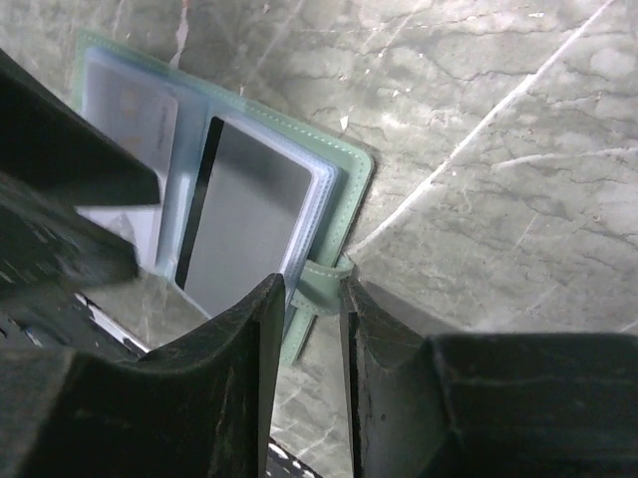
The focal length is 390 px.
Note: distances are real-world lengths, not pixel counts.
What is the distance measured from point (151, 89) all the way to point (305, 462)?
0.627 ft

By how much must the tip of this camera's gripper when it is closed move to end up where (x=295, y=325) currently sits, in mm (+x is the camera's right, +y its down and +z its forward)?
(-11, 23, 27)

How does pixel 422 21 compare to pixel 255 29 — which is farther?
pixel 255 29

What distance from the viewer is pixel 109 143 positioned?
0.144 metres

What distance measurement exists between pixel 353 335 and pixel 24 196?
8.9 cm

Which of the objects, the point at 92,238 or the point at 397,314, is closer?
the point at 92,238

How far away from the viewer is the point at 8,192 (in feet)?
0.309

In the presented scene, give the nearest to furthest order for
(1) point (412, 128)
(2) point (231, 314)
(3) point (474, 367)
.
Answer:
(3) point (474, 367) → (2) point (231, 314) → (1) point (412, 128)

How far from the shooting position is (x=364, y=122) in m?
0.139

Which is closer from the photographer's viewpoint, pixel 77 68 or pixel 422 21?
pixel 422 21

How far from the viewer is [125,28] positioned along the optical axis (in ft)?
0.583

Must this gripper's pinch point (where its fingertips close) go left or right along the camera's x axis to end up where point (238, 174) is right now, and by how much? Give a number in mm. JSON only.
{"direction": "left", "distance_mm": 32}

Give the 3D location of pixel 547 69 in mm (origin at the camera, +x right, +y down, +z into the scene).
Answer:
(64, -48, 112)

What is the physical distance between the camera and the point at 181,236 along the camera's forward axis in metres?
0.180

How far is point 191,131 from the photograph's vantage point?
0.162 metres

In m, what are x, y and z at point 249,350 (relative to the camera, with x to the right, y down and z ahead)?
(-0.018, 0.027, 0.092)

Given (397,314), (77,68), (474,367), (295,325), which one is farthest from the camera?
(77,68)

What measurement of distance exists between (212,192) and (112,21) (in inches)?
3.88

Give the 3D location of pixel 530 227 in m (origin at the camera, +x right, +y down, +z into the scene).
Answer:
(0.065, -0.003, 0.124)

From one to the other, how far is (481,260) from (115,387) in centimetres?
12.0

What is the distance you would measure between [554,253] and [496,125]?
0.044 meters

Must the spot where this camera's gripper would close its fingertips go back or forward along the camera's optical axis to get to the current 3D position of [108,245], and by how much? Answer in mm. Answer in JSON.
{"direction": "back", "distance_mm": 40}

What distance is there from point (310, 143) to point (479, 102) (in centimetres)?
6.1

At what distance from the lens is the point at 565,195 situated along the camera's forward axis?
0.118 m

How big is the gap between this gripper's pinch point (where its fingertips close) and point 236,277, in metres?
0.040

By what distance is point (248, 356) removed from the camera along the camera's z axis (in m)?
0.091

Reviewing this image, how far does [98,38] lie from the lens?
18.7cm
